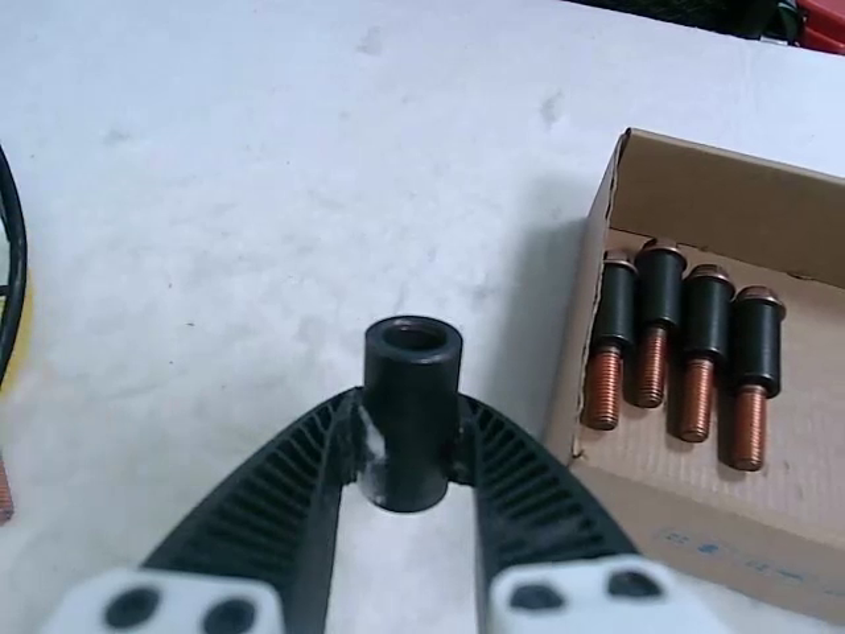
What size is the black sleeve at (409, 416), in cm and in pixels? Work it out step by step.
True size ≈ 4.2 cm
Opposite edges: (405, 513), (414, 316)
Apparent size = √((414 - 405)² + (513 - 316)²) = 197 px
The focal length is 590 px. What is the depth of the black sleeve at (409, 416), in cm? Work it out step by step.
Depth = focal length × true size / apparent size = 590 × 4.2 / 197 = 12.6 cm
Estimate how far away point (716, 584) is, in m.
0.182
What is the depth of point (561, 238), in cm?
26.7
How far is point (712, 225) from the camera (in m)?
0.252
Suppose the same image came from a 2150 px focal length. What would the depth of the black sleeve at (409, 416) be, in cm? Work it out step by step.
Depth = focal length × true size / apparent size = 2150 × 4.2 / 197 = 45.8 cm
